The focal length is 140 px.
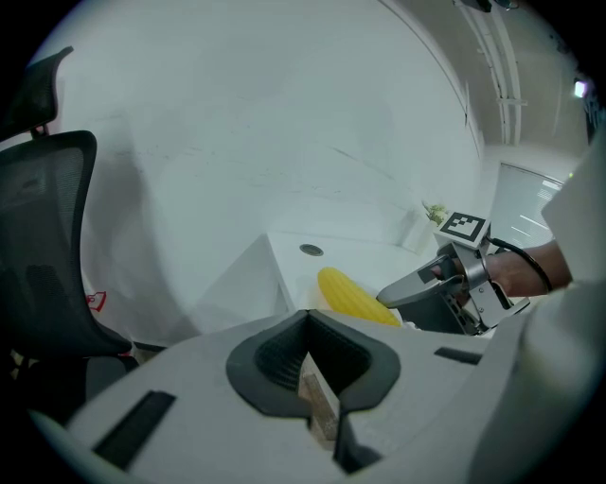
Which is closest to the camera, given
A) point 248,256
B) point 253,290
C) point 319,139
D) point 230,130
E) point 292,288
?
point 292,288

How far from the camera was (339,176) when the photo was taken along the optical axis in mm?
478

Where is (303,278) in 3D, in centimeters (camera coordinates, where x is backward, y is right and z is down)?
(-27.8, -0.3, 7.4)

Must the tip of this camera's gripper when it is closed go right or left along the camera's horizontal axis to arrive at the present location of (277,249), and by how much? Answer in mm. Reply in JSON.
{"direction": "left", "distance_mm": 78}

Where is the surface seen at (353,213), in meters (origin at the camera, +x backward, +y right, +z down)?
(-0.567, 0.201, -0.117)

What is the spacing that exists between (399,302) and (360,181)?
49.0cm

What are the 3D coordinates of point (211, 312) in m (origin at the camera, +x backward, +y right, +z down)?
(-0.519, -0.405, 0.310)

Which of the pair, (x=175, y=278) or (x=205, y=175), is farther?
(x=175, y=278)

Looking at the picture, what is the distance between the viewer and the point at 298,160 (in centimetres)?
40.9

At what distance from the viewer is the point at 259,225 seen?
0.452 meters

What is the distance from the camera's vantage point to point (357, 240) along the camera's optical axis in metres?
0.630

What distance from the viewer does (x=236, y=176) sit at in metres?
0.366

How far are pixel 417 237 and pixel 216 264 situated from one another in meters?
1.155

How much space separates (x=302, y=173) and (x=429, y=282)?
1.402 ft

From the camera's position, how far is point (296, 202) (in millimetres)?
465

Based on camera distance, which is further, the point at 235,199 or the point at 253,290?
the point at 253,290

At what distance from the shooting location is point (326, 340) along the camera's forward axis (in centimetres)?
8.2

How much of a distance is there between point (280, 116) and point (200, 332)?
957 mm

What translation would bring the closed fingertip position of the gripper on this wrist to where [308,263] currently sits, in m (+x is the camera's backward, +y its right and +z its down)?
(-0.228, 0.000, -0.001)

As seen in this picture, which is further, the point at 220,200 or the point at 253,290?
the point at 253,290

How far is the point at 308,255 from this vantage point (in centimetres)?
37.4

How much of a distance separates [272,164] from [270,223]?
185 millimetres

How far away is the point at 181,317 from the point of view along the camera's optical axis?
0.474m

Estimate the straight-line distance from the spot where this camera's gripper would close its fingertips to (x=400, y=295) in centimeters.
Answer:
11.9

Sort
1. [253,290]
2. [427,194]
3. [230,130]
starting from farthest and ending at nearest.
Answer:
[427,194], [253,290], [230,130]

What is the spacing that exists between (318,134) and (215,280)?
24.38 inches

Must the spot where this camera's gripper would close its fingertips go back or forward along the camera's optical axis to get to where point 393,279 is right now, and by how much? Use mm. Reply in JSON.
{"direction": "forward", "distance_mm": 253}
